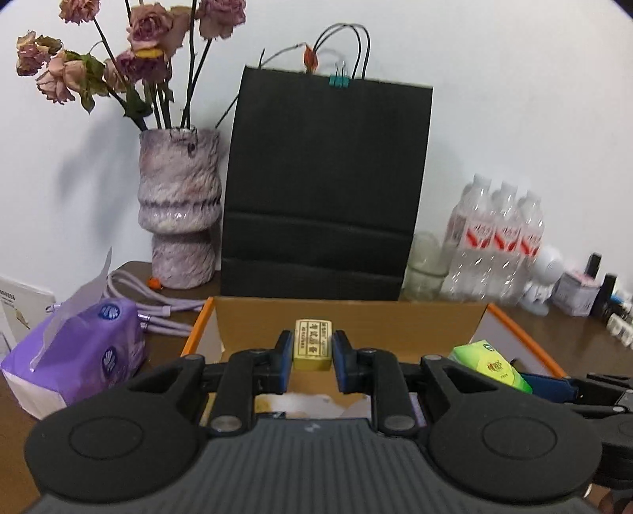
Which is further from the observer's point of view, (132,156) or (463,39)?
(132,156)

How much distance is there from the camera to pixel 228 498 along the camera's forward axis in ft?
0.120

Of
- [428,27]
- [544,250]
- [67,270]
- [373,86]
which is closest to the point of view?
[373,86]

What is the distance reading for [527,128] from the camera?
41.4 centimetres

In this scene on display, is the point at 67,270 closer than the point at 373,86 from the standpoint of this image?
No

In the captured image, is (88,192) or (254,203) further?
(88,192)

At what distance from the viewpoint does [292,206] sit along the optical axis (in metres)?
0.379

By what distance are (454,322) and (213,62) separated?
54.5 centimetres

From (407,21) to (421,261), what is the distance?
430mm

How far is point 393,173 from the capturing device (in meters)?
0.355

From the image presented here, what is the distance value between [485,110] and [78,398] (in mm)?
668

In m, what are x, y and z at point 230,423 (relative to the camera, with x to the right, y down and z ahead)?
(-0.019, 0.036, 0.059)

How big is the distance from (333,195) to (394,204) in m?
0.080

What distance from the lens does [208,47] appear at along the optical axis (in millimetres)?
272

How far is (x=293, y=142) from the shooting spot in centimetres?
35.3

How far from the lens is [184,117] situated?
12.92 inches

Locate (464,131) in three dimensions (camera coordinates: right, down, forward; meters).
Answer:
(0.264, -0.235, 0.430)

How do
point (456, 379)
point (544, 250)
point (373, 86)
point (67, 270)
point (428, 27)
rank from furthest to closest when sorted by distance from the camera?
point (67, 270) → point (544, 250) → point (428, 27) → point (373, 86) → point (456, 379)

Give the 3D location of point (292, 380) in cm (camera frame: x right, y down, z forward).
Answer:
(-2.1, 11.7, 28.5)

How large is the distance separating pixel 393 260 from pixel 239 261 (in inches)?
8.30

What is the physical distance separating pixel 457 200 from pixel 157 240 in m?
0.510

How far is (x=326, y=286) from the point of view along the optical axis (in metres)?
0.413

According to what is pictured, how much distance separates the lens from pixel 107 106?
1.382 ft
